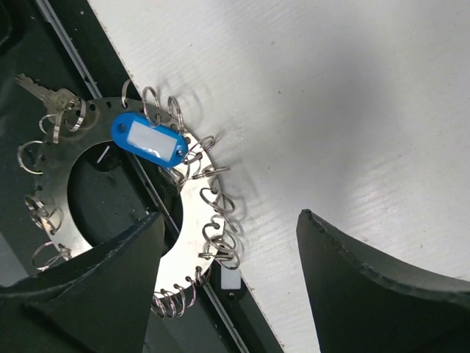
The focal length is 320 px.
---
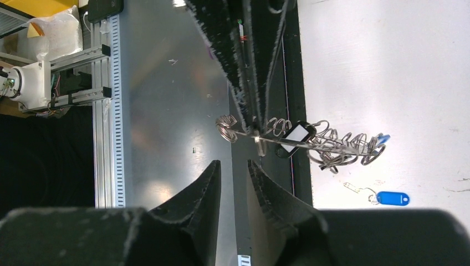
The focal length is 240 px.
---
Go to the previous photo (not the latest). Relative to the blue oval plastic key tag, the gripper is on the right.
